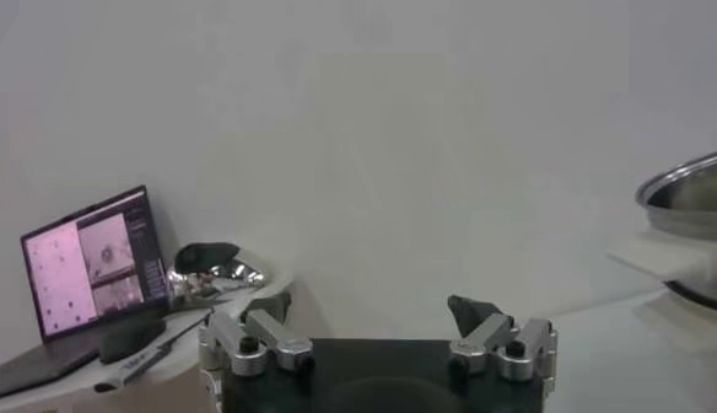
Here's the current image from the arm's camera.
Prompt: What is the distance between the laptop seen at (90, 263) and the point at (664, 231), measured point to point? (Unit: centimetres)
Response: 100.8

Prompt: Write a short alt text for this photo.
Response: A robot gripper faces a pale wall, with an open laptop on the left and part of a metal pan-like object on the right.

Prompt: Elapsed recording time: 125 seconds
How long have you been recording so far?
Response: I have been recording for 125 seconds.

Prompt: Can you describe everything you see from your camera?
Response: The jaws of a metal and black gripper are at the bottom, in front of a plain, pale wall. On the left, an open laptop sits on a white surface beside some dark and shiny silver items and a long, thin tool. On the right, a round metal vessel is partly in view above another white surface.

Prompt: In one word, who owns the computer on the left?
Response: Unknown

